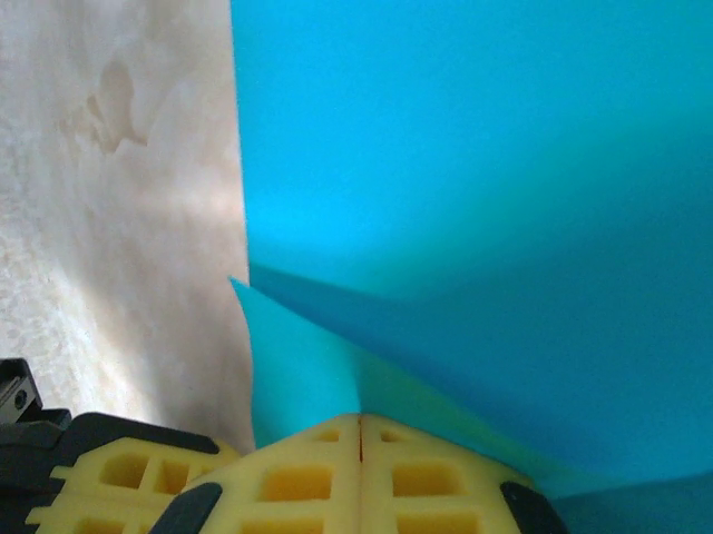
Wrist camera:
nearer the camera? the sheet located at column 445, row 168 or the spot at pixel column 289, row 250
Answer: The sheet located at column 445, row 168.
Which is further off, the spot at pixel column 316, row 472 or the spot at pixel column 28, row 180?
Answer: The spot at pixel column 28, row 180.
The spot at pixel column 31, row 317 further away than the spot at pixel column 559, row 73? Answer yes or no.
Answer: Yes.
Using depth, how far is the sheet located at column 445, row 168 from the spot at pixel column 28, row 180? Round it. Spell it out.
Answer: Twenty-six centimetres.
